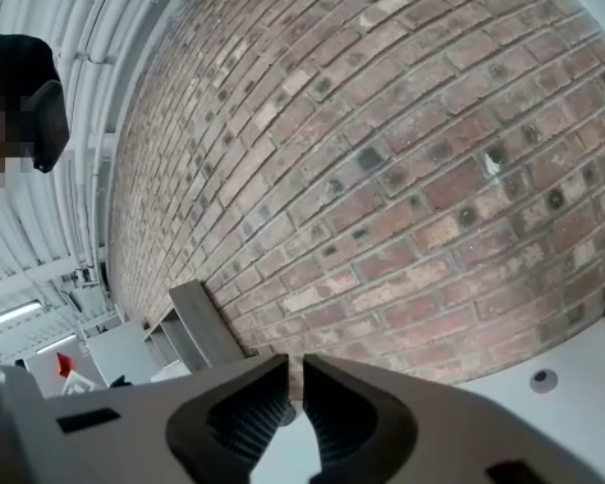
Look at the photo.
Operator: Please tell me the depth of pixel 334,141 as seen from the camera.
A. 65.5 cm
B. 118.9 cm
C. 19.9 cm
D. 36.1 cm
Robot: D
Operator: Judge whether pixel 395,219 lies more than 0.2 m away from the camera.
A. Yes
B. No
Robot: A
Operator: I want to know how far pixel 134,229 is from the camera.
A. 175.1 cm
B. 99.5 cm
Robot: B
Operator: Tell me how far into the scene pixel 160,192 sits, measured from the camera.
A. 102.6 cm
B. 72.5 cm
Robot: B
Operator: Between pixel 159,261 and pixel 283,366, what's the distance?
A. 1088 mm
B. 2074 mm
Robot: A
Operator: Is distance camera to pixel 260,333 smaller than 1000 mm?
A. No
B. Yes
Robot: B
